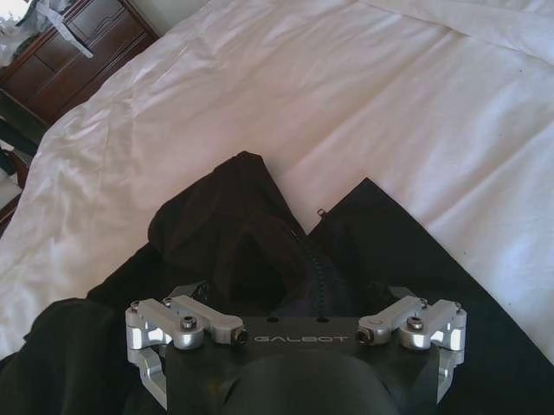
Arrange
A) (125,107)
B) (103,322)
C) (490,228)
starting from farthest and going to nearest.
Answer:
(125,107)
(103,322)
(490,228)

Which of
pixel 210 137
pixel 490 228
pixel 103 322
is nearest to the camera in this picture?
pixel 490 228

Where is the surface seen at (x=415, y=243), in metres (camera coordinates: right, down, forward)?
(0.120, 0.028, 0.284)

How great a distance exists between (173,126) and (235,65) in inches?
7.36

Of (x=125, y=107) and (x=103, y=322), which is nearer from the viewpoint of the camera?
(x=103, y=322)

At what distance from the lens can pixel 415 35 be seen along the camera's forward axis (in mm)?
423

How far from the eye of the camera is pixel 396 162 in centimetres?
34.2

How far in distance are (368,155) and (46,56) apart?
292.4 cm

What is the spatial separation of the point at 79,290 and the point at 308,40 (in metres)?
0.562

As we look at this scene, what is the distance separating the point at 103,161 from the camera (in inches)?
32.61

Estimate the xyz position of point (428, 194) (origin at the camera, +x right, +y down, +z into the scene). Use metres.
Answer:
(0.141, -0.015, 0.306)

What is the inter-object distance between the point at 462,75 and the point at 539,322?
0.822ft

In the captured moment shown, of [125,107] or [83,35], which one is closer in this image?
[125,107]

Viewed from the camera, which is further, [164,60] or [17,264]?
[164,60]

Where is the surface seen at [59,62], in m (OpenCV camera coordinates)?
(-1.586, -1.105, 2.498)

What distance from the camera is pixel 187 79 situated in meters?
0.862

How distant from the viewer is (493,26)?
35.3 centimetres

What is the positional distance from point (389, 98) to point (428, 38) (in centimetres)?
9.7

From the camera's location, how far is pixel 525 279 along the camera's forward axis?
231 millimetres

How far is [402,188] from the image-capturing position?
1.057 feet

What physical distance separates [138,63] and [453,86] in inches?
48.63

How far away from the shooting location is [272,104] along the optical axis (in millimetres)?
534

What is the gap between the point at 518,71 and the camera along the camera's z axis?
307mm
